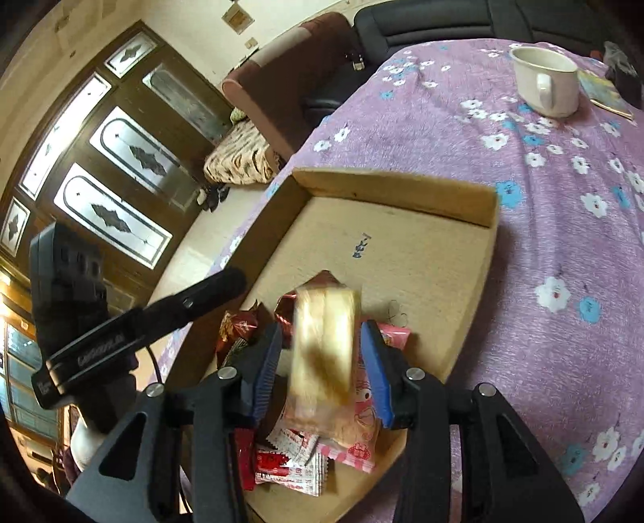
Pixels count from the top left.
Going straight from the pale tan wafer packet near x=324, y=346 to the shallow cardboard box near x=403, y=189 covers 12 cm.
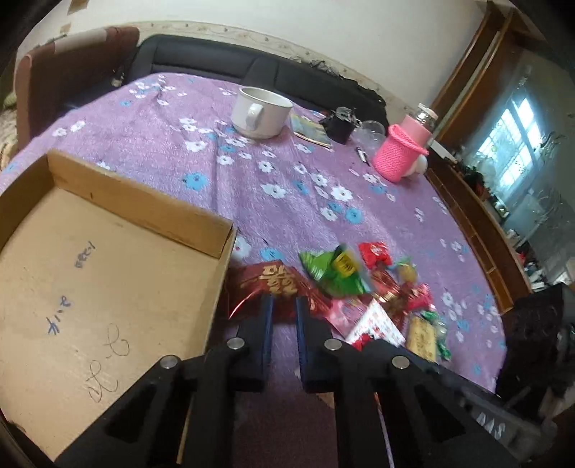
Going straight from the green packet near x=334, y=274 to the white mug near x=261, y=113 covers 22 cm.
